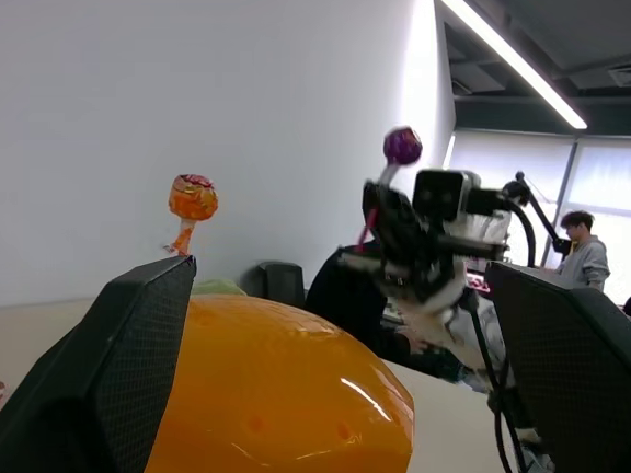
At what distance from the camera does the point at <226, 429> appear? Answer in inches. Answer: 4.4 in
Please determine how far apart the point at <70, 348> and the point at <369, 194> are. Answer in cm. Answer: 25.0 cm
